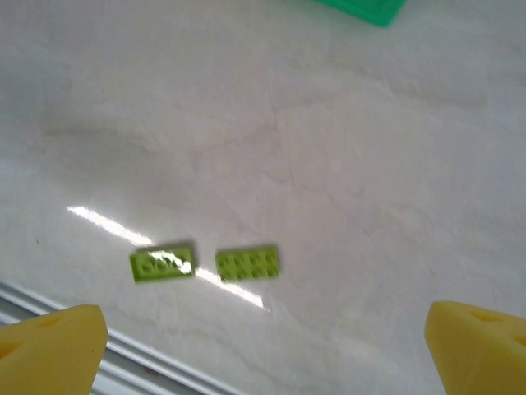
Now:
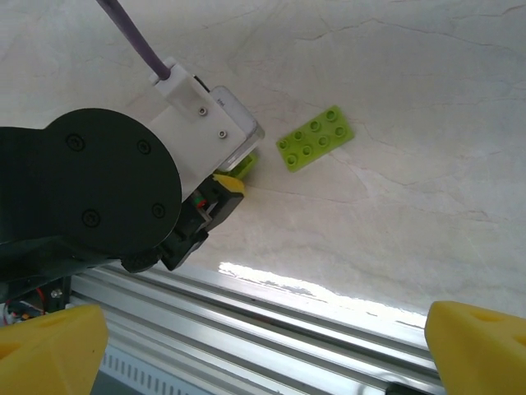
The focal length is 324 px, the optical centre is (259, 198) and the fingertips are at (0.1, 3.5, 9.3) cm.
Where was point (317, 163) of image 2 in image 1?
[243, 284]
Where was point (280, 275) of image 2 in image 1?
[182, 351]
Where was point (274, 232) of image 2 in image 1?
[187, 319]
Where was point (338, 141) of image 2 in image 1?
[265, 278]
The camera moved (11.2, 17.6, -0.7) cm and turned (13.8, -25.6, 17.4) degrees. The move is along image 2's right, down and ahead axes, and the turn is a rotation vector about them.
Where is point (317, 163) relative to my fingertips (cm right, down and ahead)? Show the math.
Match in image 1: (243, 284)
Lens distortion: small
With the camera's turn undone = (243, 284) rotated by (-13.8, 25.6, -17.4) degrees = (448, 366)
Disparity in y = 366 - 163 = 203 px
Pixels from centre = 366 - 198 = 168 px
Depth = (focal length * move down - pixels from centre * move ahead) / disparity = (324 * 17.6 - 168 * (-0.7)) / 203 = (5702.4 - (-117.6)) / 203 = 5820 / 203 = 28.7 cm
Right of the camera = (x - centre x) * depth / focal length = (317 - 259) * 28.7 / 324 = 5.1 cm
Down from the camera = (y - centre y) * depth / focal length = (163 - 198) * 28.7 / 324 = -3.1 cm
From the fingertips = (right, down, depth) - fingertips = (5.1, -3.1, 28.7) - (0.1, 3.5, 9.3) = (5.0, -6.6, 19.4) cm
Between the fingers? no
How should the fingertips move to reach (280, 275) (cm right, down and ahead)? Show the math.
Match in image 1: (182, 351)
Lens distortion: small
With the camera's turn undone = (182, 351) rotated by (-13.8, 25.6, -17.4) degrees = (401, 464)
Disparity in y = 464 - 275 = 189 px
Pixels from centre = 464 - 198 = 266 px
Depth = (focal length * move down - pixels from centre * move ahead) / disparity = (324 * 17.6 - 266 * (-0.7)) / 189 = (5702.4 - (-186.2)) / 189 = 5888.6 / 189 = 31.2 cm
Right of the camera = (x - centre x) * depth / focal length = (280 - 259) * 31.2 / 324 = 2.0 cm
Down from the camera = (y - centre y) * depth / focal length = (275 - 198) * 31.2 / 324 = 7.4 cm
From the fingertips = (right, down, depth) - fingertips = (2.0, 7.4, 31.2) - (0.1, 3.5, 9.3) = (1.9, 3.9, 21.9) cm
Between the fingers? no
